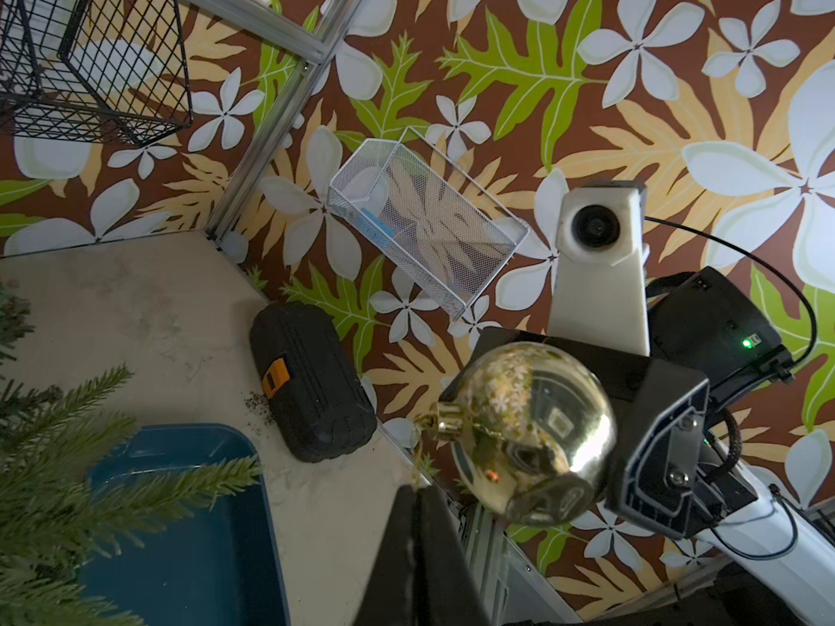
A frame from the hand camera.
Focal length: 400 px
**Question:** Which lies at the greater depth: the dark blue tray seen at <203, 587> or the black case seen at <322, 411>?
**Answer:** the black case

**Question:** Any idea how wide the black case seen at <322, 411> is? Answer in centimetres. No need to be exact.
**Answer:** about 14 centimetres

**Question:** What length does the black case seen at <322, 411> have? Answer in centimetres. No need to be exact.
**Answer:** about 25 centimetres

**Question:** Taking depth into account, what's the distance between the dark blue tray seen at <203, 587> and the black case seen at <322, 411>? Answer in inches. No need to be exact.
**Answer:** about 9 inches

